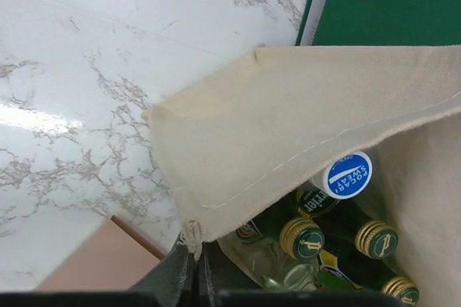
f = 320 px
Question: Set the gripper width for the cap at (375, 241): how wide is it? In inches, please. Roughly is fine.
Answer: 1 inch

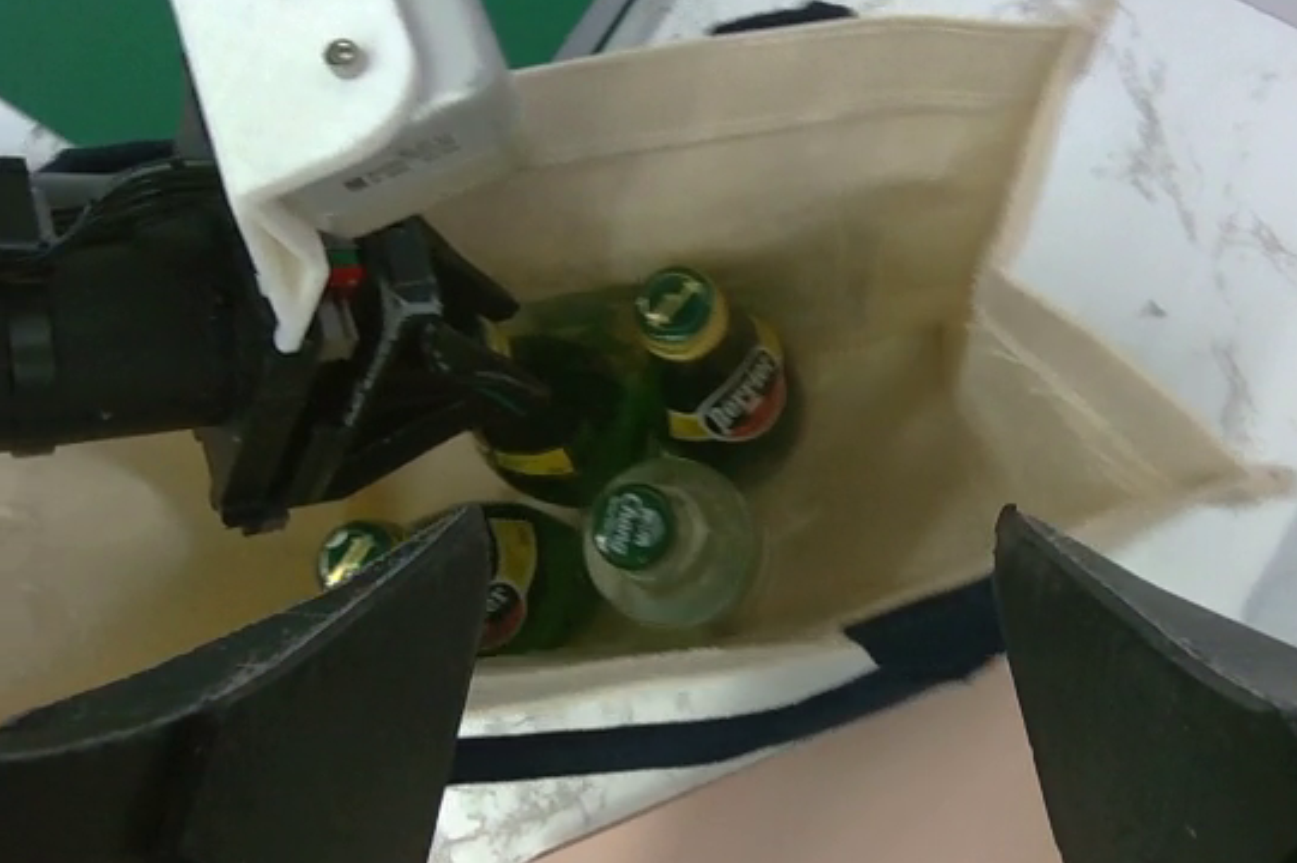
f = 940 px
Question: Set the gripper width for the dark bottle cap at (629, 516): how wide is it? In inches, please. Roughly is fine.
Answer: 1 inch

